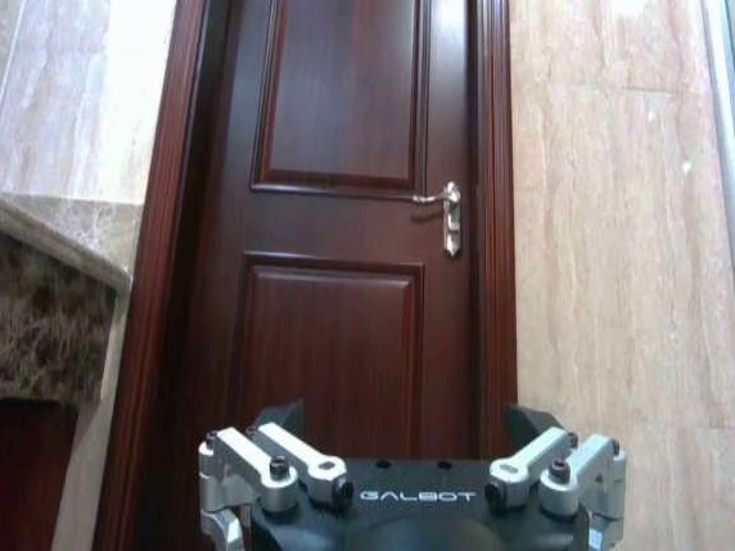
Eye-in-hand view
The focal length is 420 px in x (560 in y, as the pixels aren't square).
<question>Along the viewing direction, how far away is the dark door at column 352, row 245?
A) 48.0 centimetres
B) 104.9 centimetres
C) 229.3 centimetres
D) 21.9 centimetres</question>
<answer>B) 104.9 centimetres</answer>
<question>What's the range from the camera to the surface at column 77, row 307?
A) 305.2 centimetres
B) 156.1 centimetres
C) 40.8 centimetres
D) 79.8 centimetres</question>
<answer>D) 79.8 centimetres</answer>
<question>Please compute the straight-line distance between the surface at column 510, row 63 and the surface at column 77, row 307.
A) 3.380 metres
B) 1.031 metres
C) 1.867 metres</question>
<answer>B) 1.031 metres</answer>
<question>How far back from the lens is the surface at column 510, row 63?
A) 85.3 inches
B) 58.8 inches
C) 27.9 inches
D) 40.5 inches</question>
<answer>D) 40.5 inches</answer>
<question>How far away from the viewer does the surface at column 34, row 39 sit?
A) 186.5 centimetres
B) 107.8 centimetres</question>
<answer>B) 107.8 centimetres</answer>
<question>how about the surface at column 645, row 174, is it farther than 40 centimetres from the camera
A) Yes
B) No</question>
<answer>A) Yes</answer>
